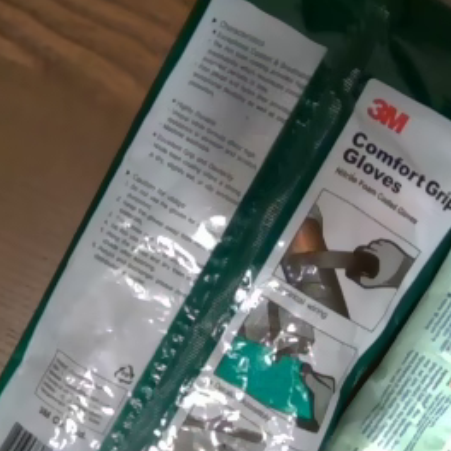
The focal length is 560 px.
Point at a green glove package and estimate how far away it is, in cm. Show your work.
Location: (344, 103)
Edge pixels: (94, 201), (364, 370)
Size in the image = √((364 − 94)² + (370 − 201)²) = 319 px
Actual size ≈ 12.9 cm
Distance = focal length × actual size ÷ size in the image = 560 × 12.9 ÷ 319 = 22.6 cm
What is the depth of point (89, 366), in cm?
23.1
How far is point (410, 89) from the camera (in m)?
0.214
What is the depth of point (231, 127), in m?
0.216
